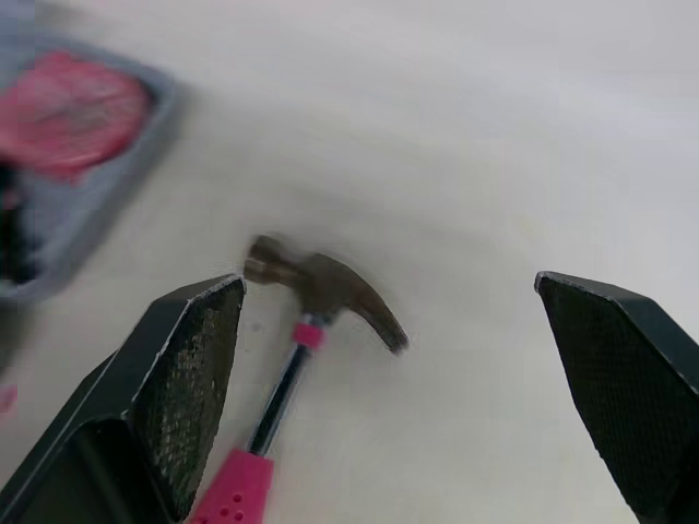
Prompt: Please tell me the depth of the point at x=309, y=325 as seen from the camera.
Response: 17.1 cm, roughly.

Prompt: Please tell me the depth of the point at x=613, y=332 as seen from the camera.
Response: 7.2 cm, roughly.

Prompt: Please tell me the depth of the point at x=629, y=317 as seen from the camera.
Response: 6.9 cm, roughly.

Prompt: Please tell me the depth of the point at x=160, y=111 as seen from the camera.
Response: 18.9 cm, roughly.

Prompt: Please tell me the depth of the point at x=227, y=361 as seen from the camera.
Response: 9.0 cm, roughly.

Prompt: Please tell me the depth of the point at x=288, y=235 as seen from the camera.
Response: 19.0 cm, roughly.

